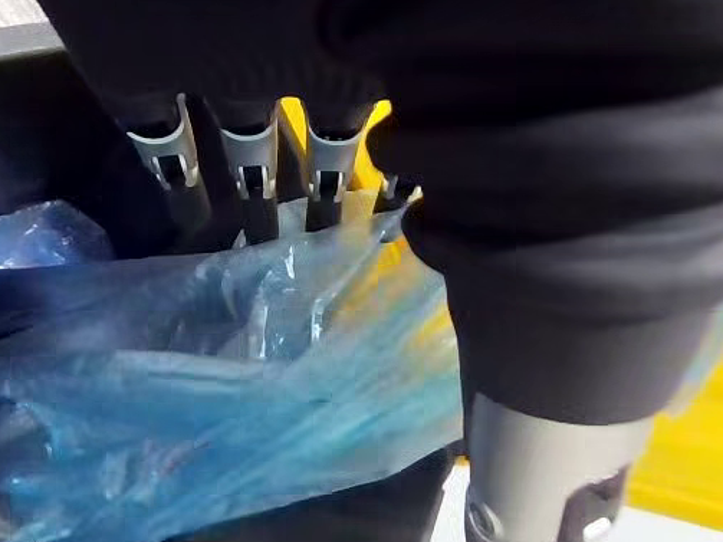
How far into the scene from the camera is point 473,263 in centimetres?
7.2

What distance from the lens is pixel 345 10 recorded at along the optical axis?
67mm

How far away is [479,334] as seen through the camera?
9.0 cm

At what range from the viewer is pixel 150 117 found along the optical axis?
0.10 metres

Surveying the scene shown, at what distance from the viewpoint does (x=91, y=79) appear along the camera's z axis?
0.249ft

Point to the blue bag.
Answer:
(161, 390)

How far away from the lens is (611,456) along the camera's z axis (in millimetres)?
98

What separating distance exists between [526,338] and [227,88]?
67 millimetres

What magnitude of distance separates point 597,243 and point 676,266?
11 mm

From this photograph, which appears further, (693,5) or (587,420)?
(587,420)

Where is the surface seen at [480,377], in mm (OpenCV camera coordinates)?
(27, 24, 99)

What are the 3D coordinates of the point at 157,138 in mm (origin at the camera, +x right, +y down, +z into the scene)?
(-52, -33, 111)

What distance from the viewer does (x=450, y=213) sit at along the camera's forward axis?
68 millimetres

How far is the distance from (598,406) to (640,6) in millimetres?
69

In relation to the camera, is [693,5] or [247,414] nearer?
[693,5]

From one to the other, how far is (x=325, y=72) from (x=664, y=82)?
0.139 ft

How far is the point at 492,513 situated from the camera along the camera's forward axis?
0.12 meters
